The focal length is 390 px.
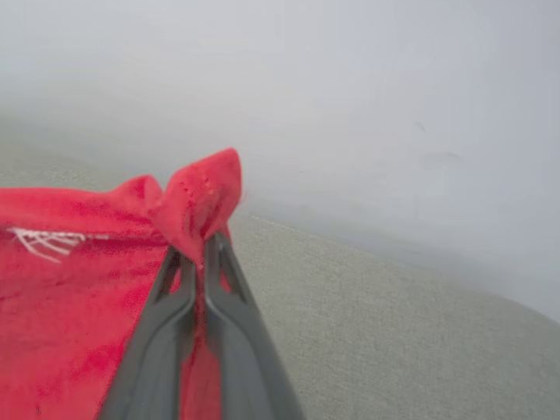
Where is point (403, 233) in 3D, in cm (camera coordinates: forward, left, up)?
(61.2, -17.8, -3.6)

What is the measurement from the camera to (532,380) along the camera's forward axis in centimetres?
40.3

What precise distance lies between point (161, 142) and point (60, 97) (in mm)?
186

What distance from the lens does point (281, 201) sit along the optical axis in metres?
0.623

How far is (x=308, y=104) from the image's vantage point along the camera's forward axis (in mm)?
500

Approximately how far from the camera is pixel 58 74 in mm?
541

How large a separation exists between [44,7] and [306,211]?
1.575 feet

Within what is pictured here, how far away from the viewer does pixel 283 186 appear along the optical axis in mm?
601

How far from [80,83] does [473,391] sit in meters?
0.622

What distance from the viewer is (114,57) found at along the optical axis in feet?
1.658

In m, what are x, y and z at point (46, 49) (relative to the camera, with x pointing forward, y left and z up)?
(0.515, 0.343, 0.243)

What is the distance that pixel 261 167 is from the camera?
584 millimetres

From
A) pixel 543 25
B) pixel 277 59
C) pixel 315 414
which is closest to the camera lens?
pixel 315 414

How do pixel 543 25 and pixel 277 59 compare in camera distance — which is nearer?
pixel 543 25

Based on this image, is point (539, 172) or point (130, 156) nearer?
point (539, 172)

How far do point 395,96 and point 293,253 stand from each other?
213 mm

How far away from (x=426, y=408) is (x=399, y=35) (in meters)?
0.359

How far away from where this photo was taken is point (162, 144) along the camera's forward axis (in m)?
0.592

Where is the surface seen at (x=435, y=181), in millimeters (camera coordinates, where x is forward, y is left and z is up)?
(539, -194, 36)

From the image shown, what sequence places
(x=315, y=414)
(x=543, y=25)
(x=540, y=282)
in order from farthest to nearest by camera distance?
(x=540, y=282) → (x=543, y=25) → (x=315, y=414)

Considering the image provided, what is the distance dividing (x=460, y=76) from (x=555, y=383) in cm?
31.7

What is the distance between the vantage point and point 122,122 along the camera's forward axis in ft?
1.903

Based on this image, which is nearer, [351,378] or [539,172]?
[351,378]
